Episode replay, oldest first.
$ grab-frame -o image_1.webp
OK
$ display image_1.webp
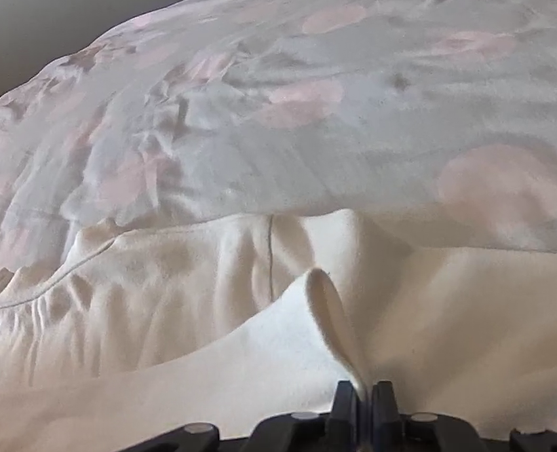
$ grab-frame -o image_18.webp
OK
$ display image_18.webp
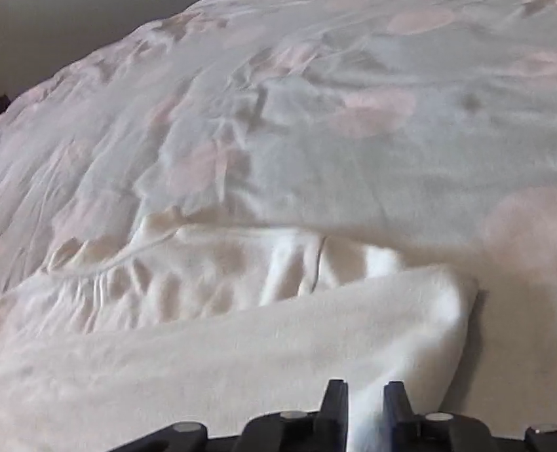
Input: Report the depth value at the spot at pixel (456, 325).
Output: 20.0 cm.
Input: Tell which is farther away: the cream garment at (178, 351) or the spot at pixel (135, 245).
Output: The spot at pixel (135, 245).
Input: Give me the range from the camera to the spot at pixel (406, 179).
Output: 30.1 cm.
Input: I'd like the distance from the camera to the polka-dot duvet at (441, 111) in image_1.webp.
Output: 30.7 cm.
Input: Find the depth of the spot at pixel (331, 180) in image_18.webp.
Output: 33.0 cm.
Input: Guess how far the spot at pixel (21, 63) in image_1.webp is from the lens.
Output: 161.5 cm.
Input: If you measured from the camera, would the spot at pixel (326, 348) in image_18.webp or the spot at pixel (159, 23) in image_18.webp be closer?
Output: The spot at pixel (326, 348) in image_18.webp.
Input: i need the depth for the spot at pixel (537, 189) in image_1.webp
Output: 23.0 cm.
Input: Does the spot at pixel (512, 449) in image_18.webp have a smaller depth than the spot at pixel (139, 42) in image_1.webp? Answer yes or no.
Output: Yes.
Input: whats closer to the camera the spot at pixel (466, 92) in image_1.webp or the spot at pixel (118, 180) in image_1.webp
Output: The spot at pixel (466, 92) in image_1.webp.
